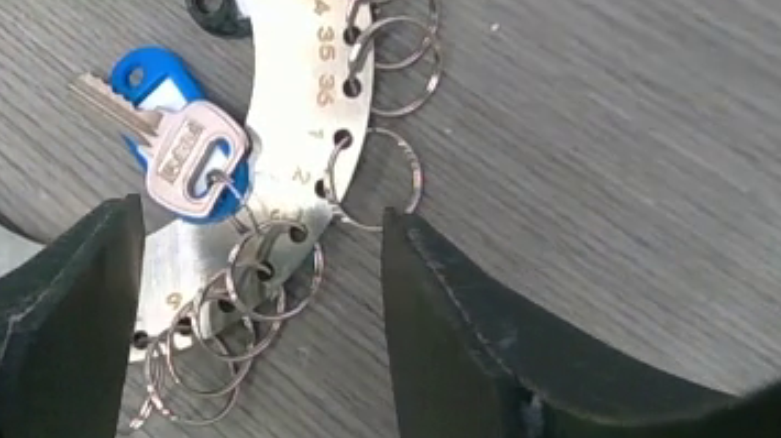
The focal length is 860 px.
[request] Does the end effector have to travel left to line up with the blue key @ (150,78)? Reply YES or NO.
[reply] YES.
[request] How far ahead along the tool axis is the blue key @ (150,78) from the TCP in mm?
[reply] 58 mm.
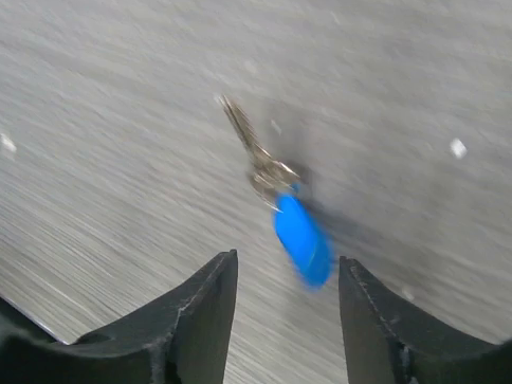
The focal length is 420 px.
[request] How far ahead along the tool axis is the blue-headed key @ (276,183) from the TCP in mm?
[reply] 53 mm.
